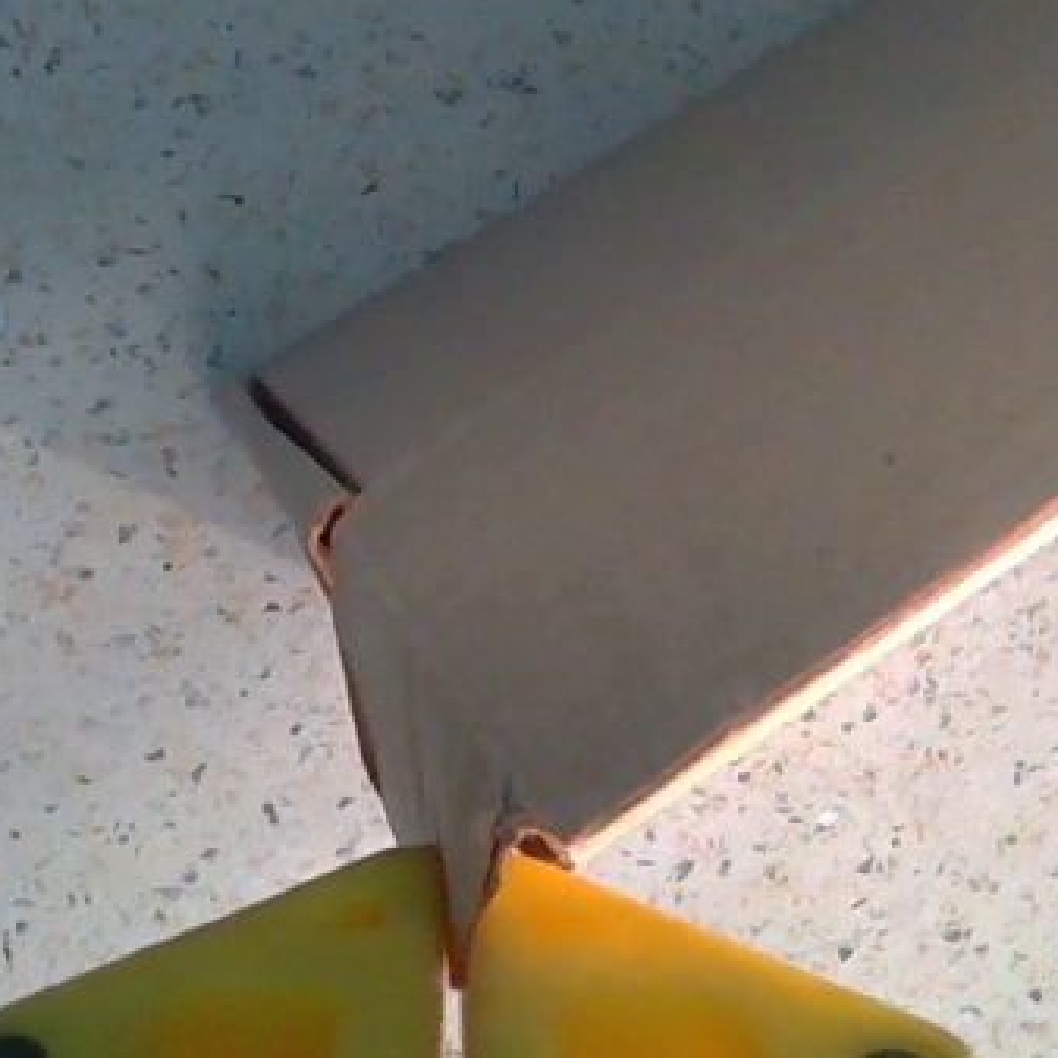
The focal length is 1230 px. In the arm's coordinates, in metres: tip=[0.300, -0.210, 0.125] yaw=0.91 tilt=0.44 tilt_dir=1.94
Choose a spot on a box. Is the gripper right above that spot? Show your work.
Box: at (739, 406)
Where the gripper would land: (296, 607)
Error right in the picture: about 0.033 m
Error up in the picture: about 0.037 m
Picture right, in the arm's axes = (cos(yaw), sin(yaw)) = (cos(0.91), sin(0.91)) = (0.614, 0.790)
Picture up, in the arm's axes = (-sin(yaw), cos(yaw)) = (-0.790, 0.614)
Move = error right * picture right + error up * picture up = 0.033 * (0.614, 0.790) + 0.037 * (-0.790, 0.614) = (-0.009, 0.049) m
Goal = tip + move = (0.300, -0.210) + (-0.009, 0.049) = (0.291, -0.161) m
Length of the move = sqrt((-0.009)^2 + 0.049^2) = 0.050 m
Lined up (within 0.02 m)? 0.050 >= 0.02, so no
